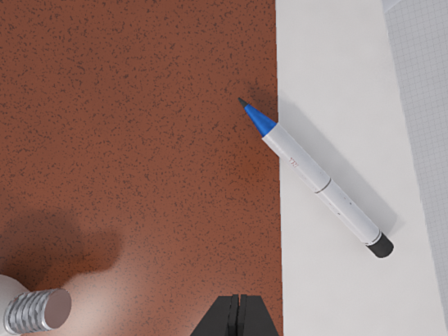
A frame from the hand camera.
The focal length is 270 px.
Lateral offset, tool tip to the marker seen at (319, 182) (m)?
The side offset from the fingertips to the marker seen at (319, 182) works out to 0.046m right.
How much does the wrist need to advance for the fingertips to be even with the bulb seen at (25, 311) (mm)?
Counting only the direction the gripper points, the bulb seen at (25, 311) is ahead of the jaw tips by 56mm.
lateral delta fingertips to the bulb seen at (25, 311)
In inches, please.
The left/right displacement of the bulb seen at (25, 311) relative to the tool tip is 5.6in left.
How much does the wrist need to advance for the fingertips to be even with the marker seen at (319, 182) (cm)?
Depth-wise, along the approach, the marker seen at (319, 182) lies in front of the fingers by 7.9cm.
